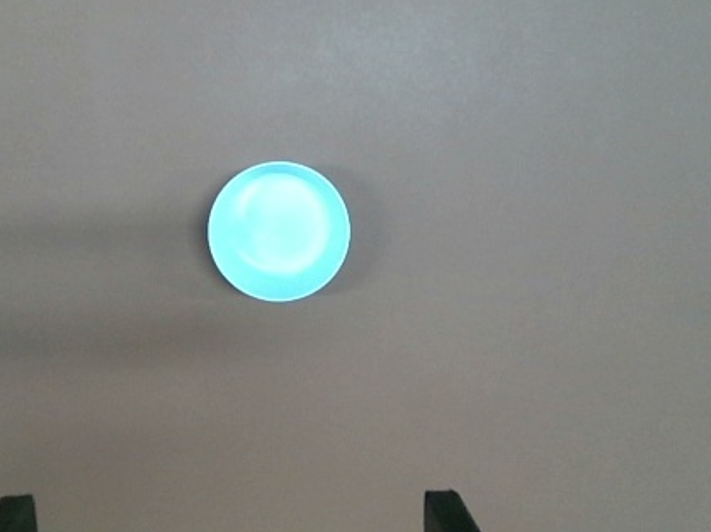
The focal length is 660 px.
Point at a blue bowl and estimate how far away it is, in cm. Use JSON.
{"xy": [279, 220], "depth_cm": 57.4}
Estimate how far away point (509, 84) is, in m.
0.562
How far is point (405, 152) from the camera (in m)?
0.575
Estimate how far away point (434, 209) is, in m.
0.586
